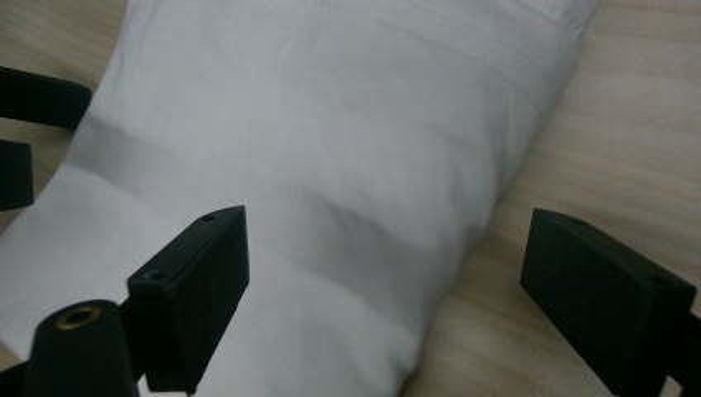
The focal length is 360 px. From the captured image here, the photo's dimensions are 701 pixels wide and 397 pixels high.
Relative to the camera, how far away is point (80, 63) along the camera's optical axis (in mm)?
201

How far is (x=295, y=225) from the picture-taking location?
0.12 metres

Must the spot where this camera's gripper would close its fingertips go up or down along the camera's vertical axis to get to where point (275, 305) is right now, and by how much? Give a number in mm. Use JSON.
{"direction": "down", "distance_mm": 30}

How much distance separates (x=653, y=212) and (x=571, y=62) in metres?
0.05

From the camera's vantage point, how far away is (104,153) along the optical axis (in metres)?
0.16

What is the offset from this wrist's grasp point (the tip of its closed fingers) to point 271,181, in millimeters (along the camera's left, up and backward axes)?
(36, 13, -13)

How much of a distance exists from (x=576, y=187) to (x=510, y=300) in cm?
4.0

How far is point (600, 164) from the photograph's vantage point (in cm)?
10.8

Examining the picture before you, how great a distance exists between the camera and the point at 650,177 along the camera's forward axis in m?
0.10

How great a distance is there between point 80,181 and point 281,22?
11.6 centimetres

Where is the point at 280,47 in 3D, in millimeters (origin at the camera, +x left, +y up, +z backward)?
(25, 55, -129)

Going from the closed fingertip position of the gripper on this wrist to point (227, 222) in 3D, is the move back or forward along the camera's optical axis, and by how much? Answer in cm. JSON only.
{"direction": "back", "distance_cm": 3.9}

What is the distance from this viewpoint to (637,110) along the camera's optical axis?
0.349 ft

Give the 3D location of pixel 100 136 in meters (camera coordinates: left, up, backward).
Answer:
(0.110, 0.027, -0.157)

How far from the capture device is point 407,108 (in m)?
0.10

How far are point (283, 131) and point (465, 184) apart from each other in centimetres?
6.4

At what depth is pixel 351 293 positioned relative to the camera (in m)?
0.11

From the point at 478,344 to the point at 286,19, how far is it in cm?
13.0

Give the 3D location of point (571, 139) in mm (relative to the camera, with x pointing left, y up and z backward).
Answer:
(-69, 18, -112)

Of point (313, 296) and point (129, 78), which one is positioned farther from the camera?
point (129, 78)

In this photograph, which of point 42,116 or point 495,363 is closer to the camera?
point 495,363

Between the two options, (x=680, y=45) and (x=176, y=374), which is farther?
(x=680, y=45)

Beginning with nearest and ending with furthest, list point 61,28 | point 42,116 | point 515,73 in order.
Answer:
point 515,73
point 42,116
point 61,28

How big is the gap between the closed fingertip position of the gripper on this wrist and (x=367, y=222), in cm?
0.6

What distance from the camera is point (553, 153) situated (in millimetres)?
113

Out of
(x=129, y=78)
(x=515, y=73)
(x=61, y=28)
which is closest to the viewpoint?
(x=515, y=73)

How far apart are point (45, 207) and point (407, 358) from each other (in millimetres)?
170
